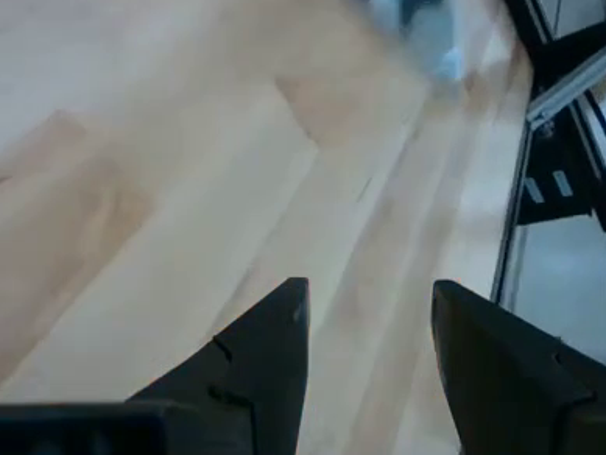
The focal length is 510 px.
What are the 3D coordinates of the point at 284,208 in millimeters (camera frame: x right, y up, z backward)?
(-8, 9, -230)

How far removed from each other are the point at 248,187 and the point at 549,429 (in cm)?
16.9

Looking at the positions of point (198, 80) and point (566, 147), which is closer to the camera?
point (198, 80)

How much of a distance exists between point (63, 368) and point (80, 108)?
3.23 inches

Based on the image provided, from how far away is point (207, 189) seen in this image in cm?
20.0

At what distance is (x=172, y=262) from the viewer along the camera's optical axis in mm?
183

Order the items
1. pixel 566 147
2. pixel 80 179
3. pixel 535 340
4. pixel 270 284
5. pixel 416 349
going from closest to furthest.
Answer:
pixel 535 340 < pixel 80 179 < pixel 270 284 < pixel 416 349 < pixel 566 147

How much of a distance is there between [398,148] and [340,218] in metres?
0.084

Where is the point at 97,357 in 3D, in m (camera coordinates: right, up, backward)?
(-0.063, -0.040, -0.158)

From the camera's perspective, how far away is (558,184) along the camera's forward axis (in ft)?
2.221

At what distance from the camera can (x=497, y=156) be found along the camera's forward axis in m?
0.447

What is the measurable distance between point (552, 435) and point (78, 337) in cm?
13.6

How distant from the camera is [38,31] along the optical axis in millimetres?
162

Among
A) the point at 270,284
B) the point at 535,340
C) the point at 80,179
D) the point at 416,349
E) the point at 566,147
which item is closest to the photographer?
the point at 535,340

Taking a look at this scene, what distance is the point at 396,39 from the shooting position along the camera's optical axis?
0.343 m

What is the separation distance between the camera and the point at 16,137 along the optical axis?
15.2 cm

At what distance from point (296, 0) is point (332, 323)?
0.170m

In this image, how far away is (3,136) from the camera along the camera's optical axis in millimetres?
149

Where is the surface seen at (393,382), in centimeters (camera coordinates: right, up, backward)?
(4.8, -8.2, -26.7)

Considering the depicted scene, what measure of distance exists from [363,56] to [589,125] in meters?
0.502

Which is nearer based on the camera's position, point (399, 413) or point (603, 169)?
point (399, 413)

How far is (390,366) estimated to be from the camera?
0.879 ft

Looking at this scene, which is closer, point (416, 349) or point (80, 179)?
point (80, 179)
